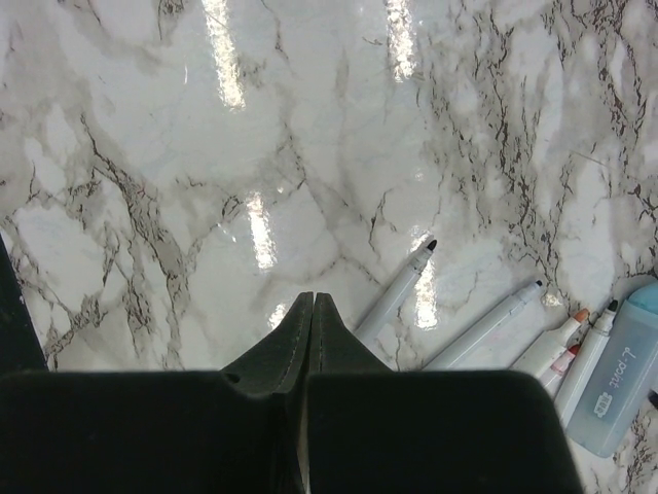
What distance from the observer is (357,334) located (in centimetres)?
21.0

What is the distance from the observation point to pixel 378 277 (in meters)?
0.200

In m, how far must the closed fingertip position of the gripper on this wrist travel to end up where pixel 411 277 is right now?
0.068

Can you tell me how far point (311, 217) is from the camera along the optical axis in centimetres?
19.3

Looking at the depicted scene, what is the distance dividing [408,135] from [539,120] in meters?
0.057

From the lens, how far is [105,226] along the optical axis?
7.90 inches

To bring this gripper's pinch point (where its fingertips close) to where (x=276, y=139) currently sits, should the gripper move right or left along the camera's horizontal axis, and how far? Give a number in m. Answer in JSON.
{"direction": "left", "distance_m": 0.019}

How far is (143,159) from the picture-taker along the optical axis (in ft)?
0.623

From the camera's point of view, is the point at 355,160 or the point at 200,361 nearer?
the point at 355,160

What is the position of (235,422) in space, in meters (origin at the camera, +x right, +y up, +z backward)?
(-0.011, -0.020, -0.046)

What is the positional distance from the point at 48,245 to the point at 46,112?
66 mm

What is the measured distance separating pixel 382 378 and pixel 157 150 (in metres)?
0.186

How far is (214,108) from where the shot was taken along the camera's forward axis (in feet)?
0.596

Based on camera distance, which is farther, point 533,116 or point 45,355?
point 45,355

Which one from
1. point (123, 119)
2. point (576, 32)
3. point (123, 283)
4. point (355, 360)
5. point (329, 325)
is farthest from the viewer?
point (123, 283)

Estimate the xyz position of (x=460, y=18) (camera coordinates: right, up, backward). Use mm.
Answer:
(53, 96, -166)

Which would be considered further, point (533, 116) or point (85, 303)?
point (85, 303)

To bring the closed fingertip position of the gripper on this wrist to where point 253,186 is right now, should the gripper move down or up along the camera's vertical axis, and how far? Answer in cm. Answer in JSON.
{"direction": "up", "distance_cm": 4.9}

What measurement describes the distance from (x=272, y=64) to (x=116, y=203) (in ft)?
0.332

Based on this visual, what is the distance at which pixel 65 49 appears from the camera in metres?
0.178

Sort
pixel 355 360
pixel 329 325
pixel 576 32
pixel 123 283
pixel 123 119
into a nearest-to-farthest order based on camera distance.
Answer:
pixel 355 360, pixel 329 325, pixel 576 32, pixel 123 119, pixel 123 283

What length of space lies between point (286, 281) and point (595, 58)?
0.552 ft

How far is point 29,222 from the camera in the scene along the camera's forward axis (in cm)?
20.2

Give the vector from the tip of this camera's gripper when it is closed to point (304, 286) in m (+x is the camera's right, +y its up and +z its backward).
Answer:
(-0.008, 0.001, -0.055)

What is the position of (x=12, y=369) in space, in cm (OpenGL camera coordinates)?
(-18.1, -6.9, -22.7)

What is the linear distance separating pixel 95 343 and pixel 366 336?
14.9 cm

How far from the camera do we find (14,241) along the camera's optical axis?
20.6cm
